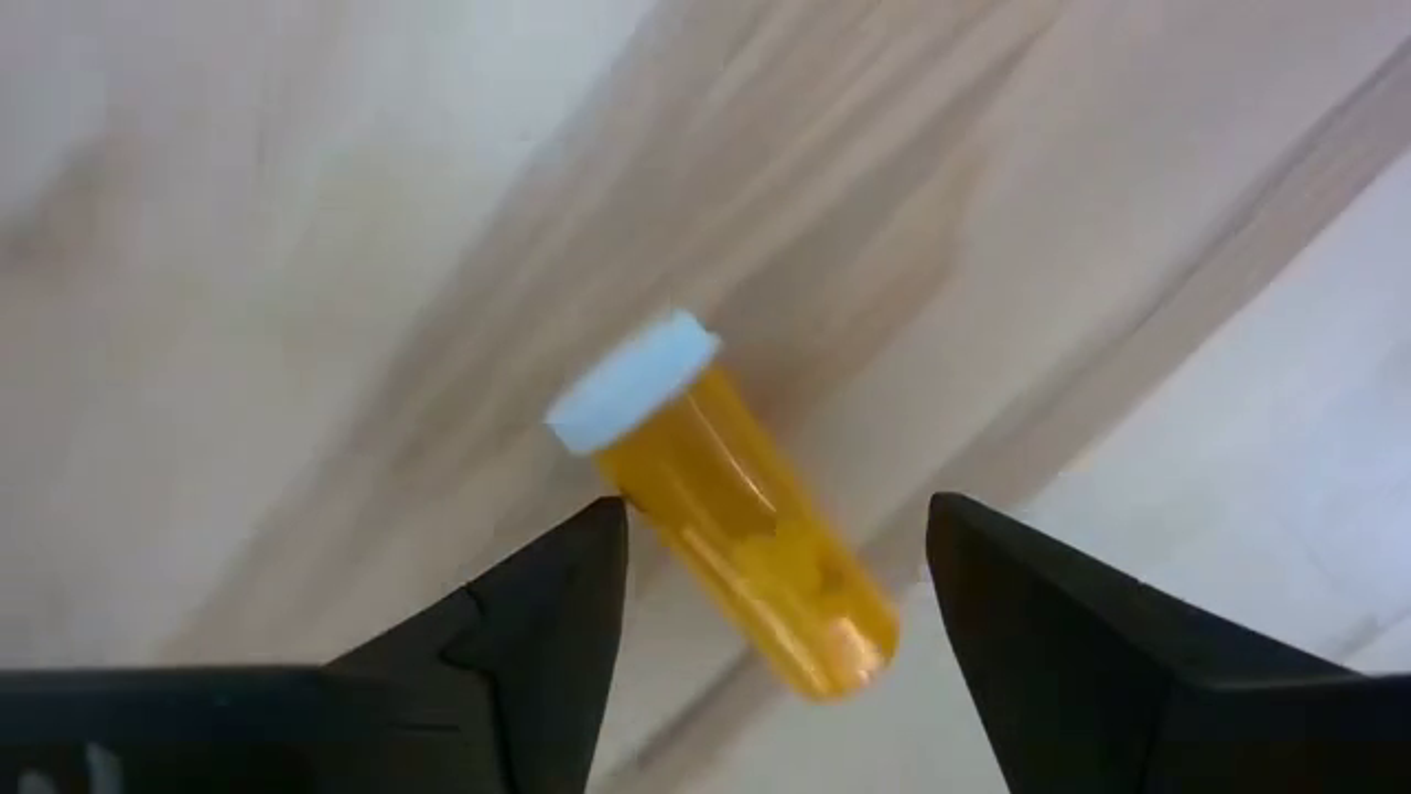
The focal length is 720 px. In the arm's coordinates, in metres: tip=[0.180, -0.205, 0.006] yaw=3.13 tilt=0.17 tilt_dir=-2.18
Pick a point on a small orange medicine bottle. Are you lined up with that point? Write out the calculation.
Small orange medicine bottle: at (649, 415)
Where the gripper would land: (775, 522)
Error right in the picture ≈ -0.020 m
Error up in the picture ≈ 0.018 m
Picture right, in the arm's axes = (cos(yaw), sin(yaw)) = (cos(3.13), sin(3.13)) = (-1.000, 0.012)
Picture up, in the arm's axes = (-sin(yaw), cos(yaw)) = (-0.012, -1.000)
Move = error right * picture right + error up * picture up = -0.020 * (-1.000, 0.012) + 0.018 * (-0.012, -1.000) = (0.020, -0.018) m
Goal = tip + move = (0.180, -0.205) + (0.020, -0.018) = (0.200, -0.223) m
Length of the move = sqrt(0.020^2 + (-0.018)^2) = 0.027 m
Lined up (within 0.02 m)? 0.027 >= 0.02, so no
